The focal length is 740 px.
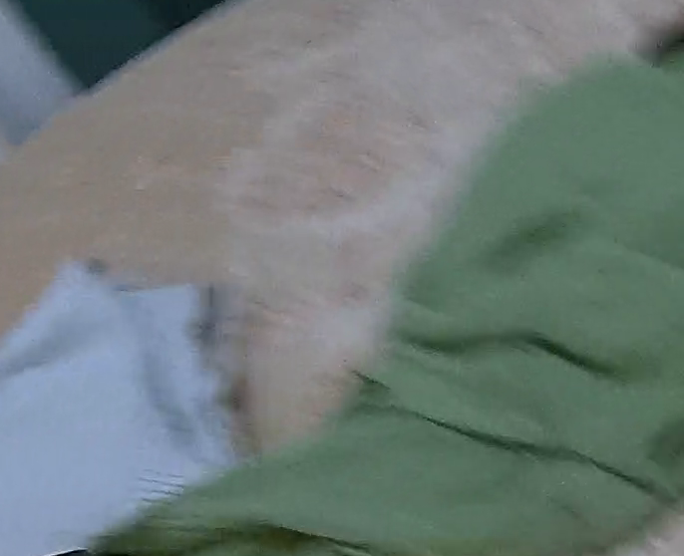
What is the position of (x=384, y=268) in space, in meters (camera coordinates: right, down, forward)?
(0.025, -0.006, 0.438)

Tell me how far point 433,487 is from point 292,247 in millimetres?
267

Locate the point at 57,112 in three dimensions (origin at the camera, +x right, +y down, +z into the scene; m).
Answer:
(-0.498, -0.303, 1.206)

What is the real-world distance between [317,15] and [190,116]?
0.190m

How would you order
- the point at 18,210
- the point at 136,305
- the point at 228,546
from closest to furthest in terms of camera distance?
the point at 228,546 < the point at 136,305 < the point at 18,210

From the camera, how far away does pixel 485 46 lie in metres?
0.583

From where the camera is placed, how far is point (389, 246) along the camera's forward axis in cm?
45.1

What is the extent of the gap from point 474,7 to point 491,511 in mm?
526

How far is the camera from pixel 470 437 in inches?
11.07

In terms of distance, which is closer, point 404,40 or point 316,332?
point 316,332

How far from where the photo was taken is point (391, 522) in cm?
26.1

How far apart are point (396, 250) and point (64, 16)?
2.997 ft

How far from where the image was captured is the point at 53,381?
1.587 ft

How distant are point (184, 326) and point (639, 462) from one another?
291mm

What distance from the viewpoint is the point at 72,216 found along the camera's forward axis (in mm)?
828

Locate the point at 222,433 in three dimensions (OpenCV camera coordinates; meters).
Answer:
(-0.064, 0.080, 0.385)

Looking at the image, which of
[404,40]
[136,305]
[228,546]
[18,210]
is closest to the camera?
[228,546]

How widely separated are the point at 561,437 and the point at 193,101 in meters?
0.710

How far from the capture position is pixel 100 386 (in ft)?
1.460

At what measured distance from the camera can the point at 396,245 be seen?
44.8 cm

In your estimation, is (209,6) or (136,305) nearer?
(136,305)

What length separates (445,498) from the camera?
26.7 cm
